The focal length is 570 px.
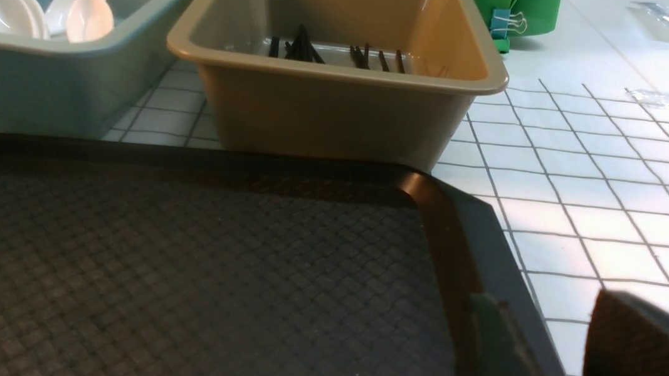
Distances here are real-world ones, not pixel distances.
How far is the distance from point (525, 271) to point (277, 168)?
0.590 ft

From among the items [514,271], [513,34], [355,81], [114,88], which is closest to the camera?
[514,271]

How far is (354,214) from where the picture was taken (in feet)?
1.23

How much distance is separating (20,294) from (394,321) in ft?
0.64

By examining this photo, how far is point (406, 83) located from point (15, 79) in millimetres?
254

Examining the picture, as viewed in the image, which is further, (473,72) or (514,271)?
(473,72)

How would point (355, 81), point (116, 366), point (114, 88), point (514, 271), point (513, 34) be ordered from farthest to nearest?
1. point (513, 34)
2. point (114, 88)
3. point (355, 81)
4. point (514, 271)
5. point (116, 366)

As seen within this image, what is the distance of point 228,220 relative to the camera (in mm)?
361

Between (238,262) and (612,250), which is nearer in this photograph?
(238,262)

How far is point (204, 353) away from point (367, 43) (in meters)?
0.43

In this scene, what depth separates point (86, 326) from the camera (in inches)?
11.16

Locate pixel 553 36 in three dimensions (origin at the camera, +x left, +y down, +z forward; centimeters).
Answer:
(-28.3, -19.6, 73.5)

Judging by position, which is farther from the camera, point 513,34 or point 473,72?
point 513,34

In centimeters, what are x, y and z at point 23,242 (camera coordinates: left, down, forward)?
(17.8, 3.1, 32.9)

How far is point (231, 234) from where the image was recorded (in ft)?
1.15

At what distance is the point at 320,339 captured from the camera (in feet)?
0.95

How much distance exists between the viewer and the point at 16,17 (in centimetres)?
48.8

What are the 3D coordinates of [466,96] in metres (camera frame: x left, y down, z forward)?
(-0.087, -0.060, 0.374)

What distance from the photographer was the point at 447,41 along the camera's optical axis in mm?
520

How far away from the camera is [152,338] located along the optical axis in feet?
0.92

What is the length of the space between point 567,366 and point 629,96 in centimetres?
40.3

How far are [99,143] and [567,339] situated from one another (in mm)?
327

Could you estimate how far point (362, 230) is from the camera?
36.2cm
